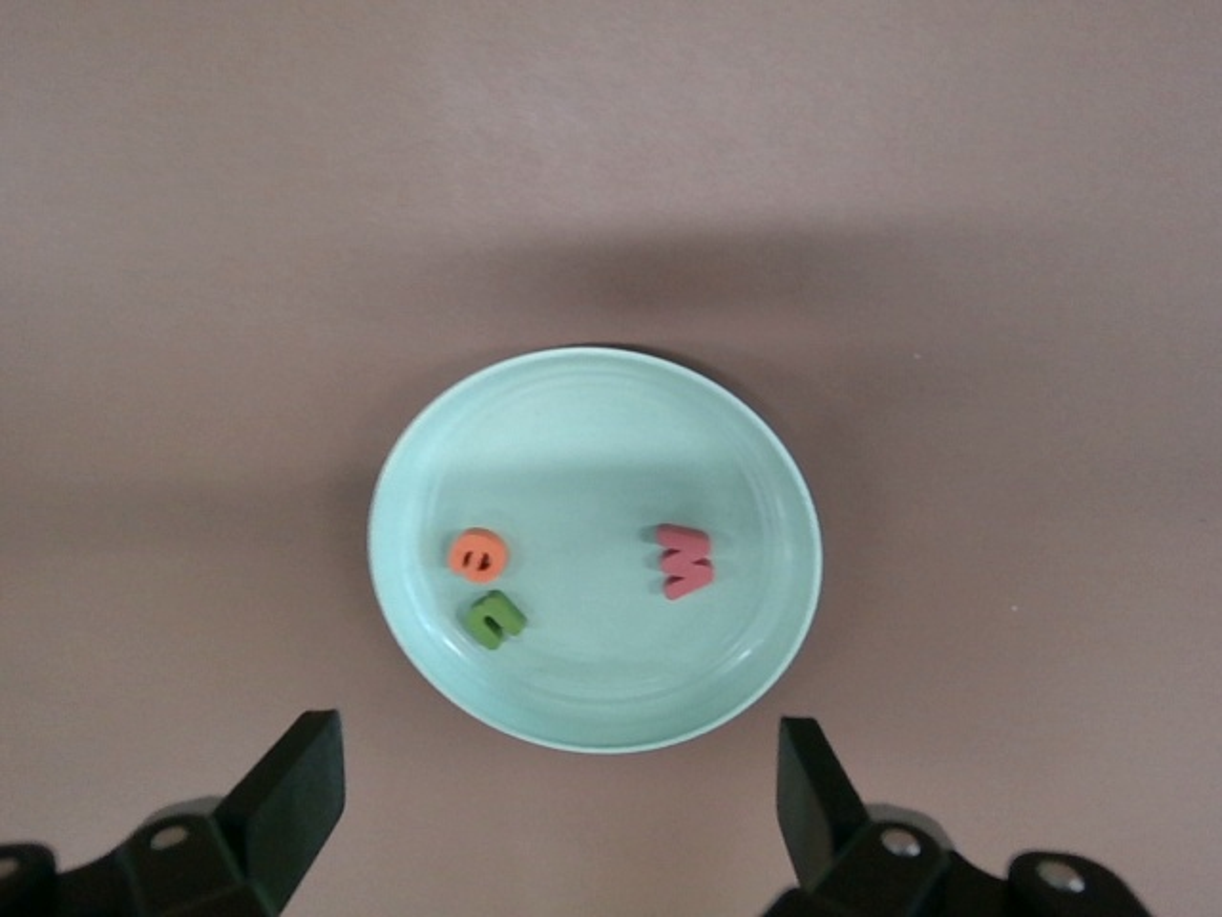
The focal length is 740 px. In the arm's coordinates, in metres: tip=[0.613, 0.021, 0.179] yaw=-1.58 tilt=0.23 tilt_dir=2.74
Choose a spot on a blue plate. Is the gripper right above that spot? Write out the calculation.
Blue plate: at (575, 449)
Spot straight below the gripper: (621, 469)
Offset right in the image: about -0.021 m
Offset up in the image: about 0.009 m
Image right, in the arm's axes = (cos(yaw), sin(yaw)) = (cos(-1.58), sin(-1.58)) = (-0.009, -1.000)
Image up, in the arm's axes = (-sin(yaw), cos(yaw)) = (1.000, -0.009)
Move = offset right * image right + offset up * image up = -0.021 * (-0.009, -1.000) + 0.009 * (1.000, -0.009) = (0.009, 0.021) m
Goal = tip + move = (0.613, 0.021) + (0.009, 0.021) = (0.622, 0.042) m
Distance to move = sqrt(0.009^2 + 0.021^2) = 0.023 m
Lined up (within 0.02 m)? 0.023 >= 0.02, so no
